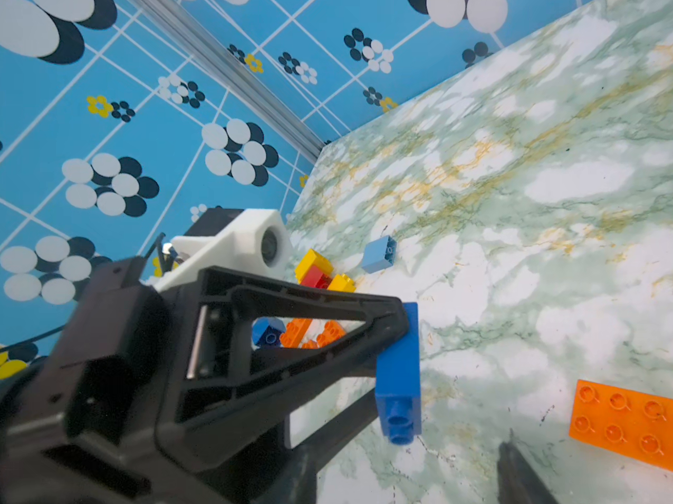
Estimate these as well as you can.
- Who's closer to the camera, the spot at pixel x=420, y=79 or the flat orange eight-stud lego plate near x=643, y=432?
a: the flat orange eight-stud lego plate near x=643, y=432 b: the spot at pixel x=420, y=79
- a
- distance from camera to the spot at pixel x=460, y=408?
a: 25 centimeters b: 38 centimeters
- a
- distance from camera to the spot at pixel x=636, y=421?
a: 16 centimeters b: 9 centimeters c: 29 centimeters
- a
